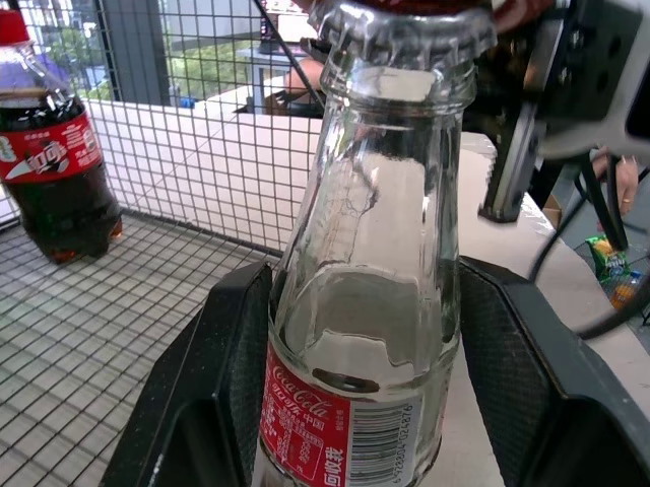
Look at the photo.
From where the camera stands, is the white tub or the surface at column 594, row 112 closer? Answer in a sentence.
I don't see any white tub in this image.

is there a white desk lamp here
no

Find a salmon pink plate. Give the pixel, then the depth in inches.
This photo doesn't show any salmon pink plate.

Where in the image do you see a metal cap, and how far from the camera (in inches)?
column 400, row 25, 3 in

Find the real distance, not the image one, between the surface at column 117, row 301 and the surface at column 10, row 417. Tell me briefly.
About 3 in, straight-line.

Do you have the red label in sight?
yes

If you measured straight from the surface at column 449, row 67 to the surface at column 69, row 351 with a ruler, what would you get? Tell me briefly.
Estimated: 9 in.

